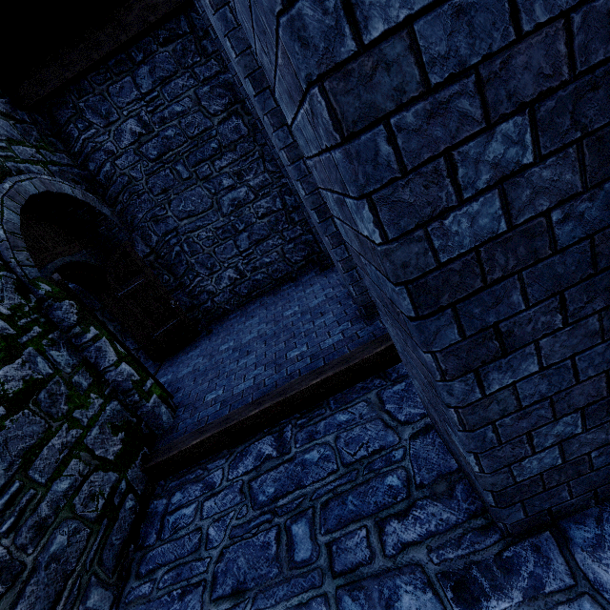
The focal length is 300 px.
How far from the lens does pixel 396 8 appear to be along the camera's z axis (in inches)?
33.8

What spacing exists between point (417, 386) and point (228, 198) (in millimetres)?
5903

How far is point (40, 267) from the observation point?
505 centimetres

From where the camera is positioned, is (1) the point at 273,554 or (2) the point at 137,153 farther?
(2) the point at 137,153

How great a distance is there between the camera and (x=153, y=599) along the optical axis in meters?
2.87

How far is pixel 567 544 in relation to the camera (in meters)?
1.87

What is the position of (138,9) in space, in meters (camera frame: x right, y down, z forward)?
(-2.75, -4.90, 5.05)

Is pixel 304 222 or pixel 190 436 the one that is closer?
pixel 190 436

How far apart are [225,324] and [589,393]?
665cm

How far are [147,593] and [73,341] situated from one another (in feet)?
9.81

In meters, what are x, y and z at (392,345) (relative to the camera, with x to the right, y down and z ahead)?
(1.05, 0.49, 3.68)

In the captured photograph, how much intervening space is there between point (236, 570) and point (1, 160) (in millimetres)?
6141

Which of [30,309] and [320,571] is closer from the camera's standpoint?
[320,571]

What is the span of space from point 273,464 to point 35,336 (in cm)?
319

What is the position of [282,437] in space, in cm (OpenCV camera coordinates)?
(-28, 164, 379)

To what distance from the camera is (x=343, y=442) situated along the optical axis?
10.8 feet

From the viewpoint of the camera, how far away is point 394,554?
7.41 ft

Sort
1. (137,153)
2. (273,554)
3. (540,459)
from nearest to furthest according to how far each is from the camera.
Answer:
(540,459) < (273,554) < (137,153)

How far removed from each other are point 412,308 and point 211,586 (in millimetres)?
3149

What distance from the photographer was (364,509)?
8.59 feet

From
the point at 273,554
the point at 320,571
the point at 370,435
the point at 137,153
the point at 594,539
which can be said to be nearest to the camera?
the point at 594,539

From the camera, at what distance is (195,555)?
304 cm

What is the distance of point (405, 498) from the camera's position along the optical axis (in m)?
2.53
